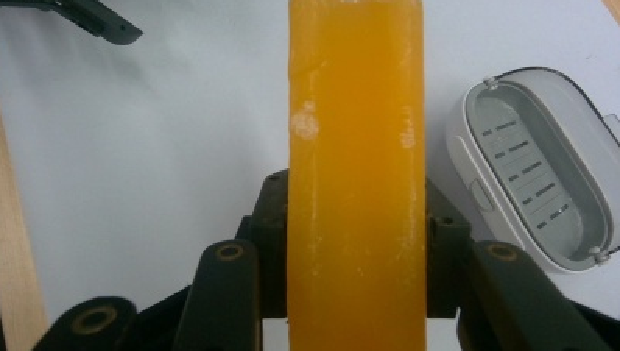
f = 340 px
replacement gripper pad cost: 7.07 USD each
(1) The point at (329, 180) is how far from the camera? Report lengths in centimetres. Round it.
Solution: 7 cm
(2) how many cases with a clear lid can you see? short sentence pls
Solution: There is one case with a clear lid.
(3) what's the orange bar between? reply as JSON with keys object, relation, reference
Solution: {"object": "orange bar", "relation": "between", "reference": "black gripper fingers"}
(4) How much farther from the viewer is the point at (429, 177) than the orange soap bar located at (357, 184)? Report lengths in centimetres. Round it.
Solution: 17 cm
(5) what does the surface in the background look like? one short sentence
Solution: It's a plain white surface with light wood showing at the edges.
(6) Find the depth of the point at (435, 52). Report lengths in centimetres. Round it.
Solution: 27 cm
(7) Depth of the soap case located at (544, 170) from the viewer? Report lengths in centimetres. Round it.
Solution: 23 cm
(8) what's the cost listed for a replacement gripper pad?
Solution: 7.07 USD each
